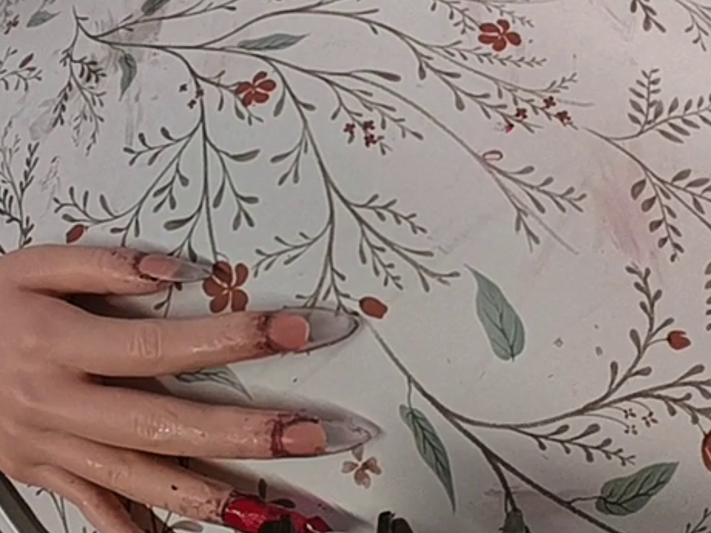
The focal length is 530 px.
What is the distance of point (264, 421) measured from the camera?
0.439 feet

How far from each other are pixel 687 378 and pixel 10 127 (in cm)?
30.5

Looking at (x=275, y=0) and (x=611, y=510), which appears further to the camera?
(x=275, y=0)

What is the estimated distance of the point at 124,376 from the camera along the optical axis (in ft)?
0.480

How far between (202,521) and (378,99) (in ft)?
0.463

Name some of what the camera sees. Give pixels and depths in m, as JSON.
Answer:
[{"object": "nails", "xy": [295, 438], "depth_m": 0.132}]

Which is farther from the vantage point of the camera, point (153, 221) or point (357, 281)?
point (153, 221)

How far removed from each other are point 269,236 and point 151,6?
0.142m

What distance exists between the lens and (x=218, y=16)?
199mm

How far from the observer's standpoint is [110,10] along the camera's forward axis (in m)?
0.225

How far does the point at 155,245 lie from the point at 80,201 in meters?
0.048

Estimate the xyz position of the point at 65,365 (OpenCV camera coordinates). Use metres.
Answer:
(-0.089, 0.031, 0.143)

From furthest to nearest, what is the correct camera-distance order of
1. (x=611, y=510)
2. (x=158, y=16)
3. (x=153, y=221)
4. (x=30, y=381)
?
(x=158, y=16), (x=153, y=221), (x=30, y=381), (x=611, y=510)

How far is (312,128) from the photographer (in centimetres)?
17.1

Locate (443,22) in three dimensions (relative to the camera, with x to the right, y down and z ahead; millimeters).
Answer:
(31, -85, 168)

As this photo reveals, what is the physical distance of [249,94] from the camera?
0.182m

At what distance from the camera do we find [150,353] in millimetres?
139

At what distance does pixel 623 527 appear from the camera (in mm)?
114
